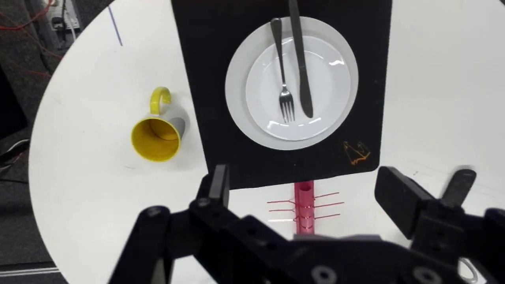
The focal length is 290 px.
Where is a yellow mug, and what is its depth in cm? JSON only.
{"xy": [158, 130], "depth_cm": 55.0}
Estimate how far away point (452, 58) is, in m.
0.52
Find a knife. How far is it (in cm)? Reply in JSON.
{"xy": [305, 99], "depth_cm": 52.3}
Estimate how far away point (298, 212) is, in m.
0.64
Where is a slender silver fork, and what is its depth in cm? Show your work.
Location: (286, 103)
Edges: (274, 18), (289, 120)
Span in pixels = sqrt((289 - 274)**2 + (120 - 18)**2) = 103 px
Physical span ~ 17.9 cm
Depth = focal length * physical span / span in pixels = 290 * 17.9 / 103 = 50.4 cm
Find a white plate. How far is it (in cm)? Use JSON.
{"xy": [316, 28], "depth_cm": 47.5}
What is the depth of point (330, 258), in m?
0.09
